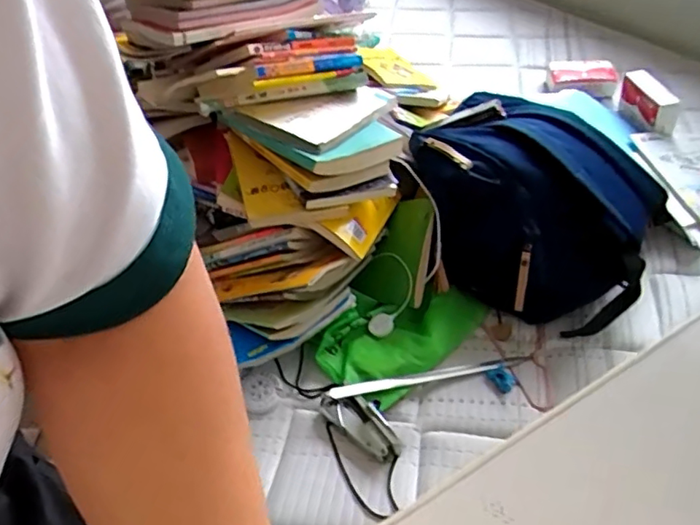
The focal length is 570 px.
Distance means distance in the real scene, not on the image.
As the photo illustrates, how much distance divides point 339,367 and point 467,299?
9.42 inches

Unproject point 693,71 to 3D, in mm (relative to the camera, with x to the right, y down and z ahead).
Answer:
(814, -453, 1348)

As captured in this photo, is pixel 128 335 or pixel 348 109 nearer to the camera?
pixel 128 335

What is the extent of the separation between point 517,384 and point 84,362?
2.270ft

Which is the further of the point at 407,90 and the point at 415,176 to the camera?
the point at 407,90

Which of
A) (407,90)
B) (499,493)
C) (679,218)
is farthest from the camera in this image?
(407,90)

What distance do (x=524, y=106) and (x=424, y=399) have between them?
21.63 inches

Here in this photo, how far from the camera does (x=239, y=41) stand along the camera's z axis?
797 mm

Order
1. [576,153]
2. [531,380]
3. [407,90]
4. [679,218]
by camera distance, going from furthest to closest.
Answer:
[407,90], [679,218], [576,153], [531,380]

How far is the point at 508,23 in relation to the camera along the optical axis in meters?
1.683

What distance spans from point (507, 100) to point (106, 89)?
0.971 meters

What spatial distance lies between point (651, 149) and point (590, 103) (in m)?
0.216

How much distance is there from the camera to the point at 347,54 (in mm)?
879

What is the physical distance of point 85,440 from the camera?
8.77 inches

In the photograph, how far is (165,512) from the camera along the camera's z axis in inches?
9.04

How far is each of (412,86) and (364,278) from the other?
582 mm

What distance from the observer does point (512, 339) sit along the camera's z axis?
86.9 cm

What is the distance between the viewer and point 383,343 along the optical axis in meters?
0.840

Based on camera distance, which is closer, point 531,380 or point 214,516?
point 214,516

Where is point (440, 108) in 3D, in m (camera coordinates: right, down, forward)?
(0.191, -0.324, 1.196)

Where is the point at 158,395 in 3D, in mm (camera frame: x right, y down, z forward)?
(-73, 51, 218)

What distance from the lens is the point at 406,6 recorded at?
1836mm

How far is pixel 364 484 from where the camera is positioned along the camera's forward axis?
0.709m
